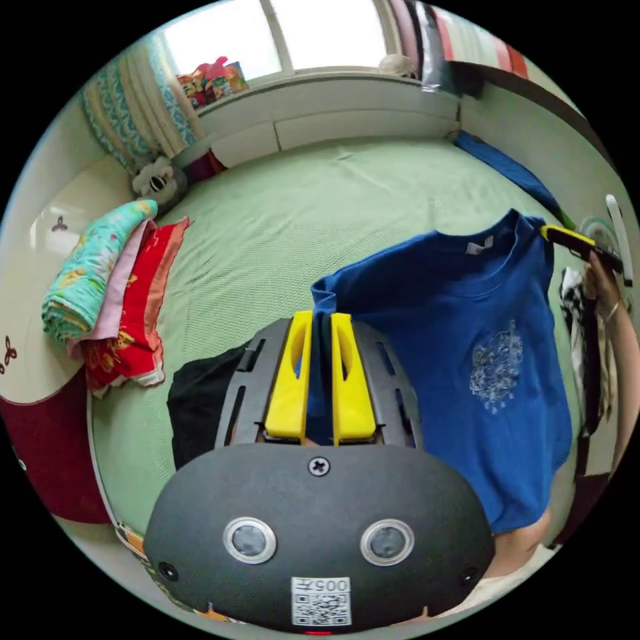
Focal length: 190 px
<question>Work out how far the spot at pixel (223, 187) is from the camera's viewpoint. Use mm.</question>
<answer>Depth: 767 millimeters.</answer>
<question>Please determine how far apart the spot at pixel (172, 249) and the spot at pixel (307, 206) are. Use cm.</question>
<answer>Around 53.8 centimeters.</answer>
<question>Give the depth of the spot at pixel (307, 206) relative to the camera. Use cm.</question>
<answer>Close to 53.6 centimeters.</answer>
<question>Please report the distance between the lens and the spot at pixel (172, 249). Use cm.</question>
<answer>Roughly 54.9 centimeters from the viewpoint.</answer>
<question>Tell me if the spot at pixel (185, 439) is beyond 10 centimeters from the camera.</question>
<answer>Yes</answer>
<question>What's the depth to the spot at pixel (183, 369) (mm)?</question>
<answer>Looks like 294 millimeters.</answer>
